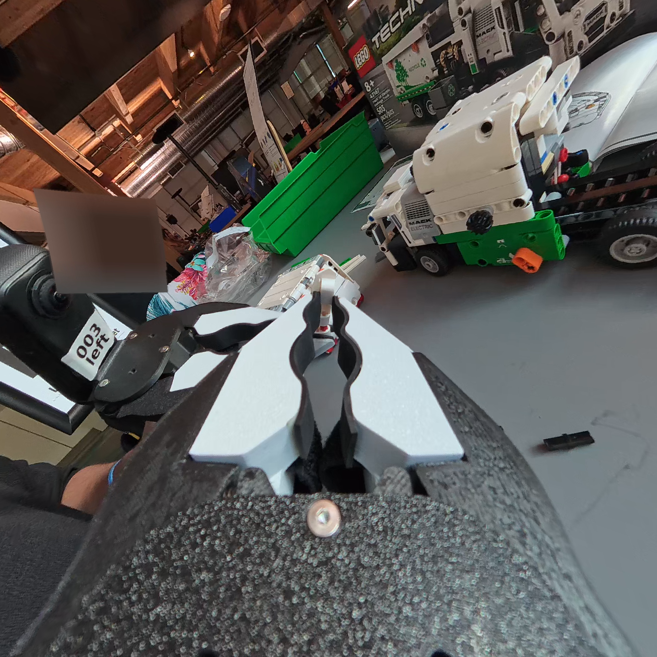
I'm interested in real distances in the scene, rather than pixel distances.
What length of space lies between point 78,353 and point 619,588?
10.56 inches

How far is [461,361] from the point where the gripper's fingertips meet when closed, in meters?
0.093

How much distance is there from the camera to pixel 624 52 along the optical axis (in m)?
0.243

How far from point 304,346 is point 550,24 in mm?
432

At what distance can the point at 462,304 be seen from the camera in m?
0.200

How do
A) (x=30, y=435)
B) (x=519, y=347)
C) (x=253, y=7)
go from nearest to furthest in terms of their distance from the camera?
(x=519, y=347)
(x=30, y=435)
(x=253, y=7)

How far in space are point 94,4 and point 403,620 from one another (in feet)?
15.562

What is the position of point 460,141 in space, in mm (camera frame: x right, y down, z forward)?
(70, -99, 146)

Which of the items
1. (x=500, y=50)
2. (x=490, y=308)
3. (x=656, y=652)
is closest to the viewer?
(x=656, y=652)

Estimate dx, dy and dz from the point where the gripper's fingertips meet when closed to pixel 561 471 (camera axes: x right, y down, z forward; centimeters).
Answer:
(9.5, 7.3, -4.1)

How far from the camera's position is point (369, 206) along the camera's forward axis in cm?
46.5

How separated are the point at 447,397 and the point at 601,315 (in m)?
0.123

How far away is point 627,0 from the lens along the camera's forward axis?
243 millimetres

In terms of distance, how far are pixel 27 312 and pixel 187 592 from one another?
0.552 ft

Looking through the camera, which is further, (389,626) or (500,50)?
(500,50)

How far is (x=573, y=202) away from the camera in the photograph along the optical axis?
154 mm

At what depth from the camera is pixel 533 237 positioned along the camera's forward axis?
15.8cm

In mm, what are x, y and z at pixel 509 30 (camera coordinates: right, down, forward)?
(199, -327, 303)

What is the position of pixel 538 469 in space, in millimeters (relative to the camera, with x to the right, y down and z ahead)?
(88, 59, 116)

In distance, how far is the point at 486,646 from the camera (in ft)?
0.121

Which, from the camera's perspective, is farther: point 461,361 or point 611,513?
point 461,361

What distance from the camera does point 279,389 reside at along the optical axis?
0.081 metres

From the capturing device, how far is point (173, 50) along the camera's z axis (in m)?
4.440

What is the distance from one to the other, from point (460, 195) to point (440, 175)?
0.017 metres

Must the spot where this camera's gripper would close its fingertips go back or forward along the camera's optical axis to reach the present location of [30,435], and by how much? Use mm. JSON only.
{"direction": "forward", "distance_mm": 2461}

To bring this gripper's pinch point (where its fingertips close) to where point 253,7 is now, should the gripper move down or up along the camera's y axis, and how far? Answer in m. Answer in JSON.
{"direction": "up", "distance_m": 5.705}

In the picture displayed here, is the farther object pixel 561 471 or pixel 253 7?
pixel 253 7
